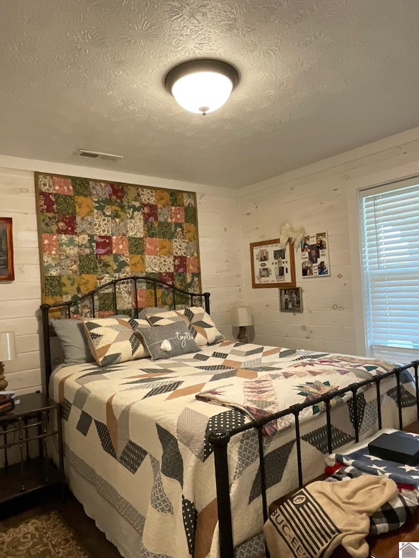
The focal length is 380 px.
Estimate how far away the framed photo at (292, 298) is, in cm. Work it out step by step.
Edges: (291, 287), (291, 312)
True size ≈ 24.0 cm
Apparent size = 312 − 287 = 25 px
Distance from the camera = focal length × true size / apparent size = 380 × 24.0 / 25 = 364.8 cm
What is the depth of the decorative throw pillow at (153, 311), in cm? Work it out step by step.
Edges: (138, 318), (167, 307)
True size ≈ 27.7 cm
Apparent size = √((167 − 138)² + (318 − 307)²) = 31 px
Distance from the camera = focal length × true size / apparent size = 380 × 27.7 / 31 = 339.5 cm
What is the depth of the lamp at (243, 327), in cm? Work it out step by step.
Edges: (242, 306), (242, 342)
True size ≈ 36.4 cm
Apparent size = 342 − 306 = 36 px
Distance from the camera = focal length × true size / apparent size = 380 × 36.4 / 36 = 384.2 cm
